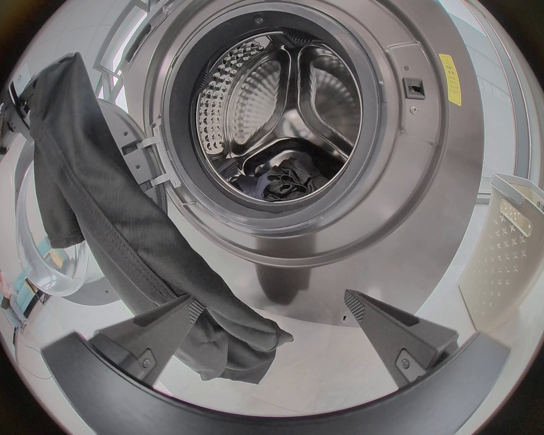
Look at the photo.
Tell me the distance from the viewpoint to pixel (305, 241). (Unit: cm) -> 20.9cm
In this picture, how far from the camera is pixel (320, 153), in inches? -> 15.4in
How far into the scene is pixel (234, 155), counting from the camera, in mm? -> 513mm
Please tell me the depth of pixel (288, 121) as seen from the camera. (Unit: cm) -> 37.1cm
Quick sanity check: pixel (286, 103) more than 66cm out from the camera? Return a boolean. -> false
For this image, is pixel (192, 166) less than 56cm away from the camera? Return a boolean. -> true
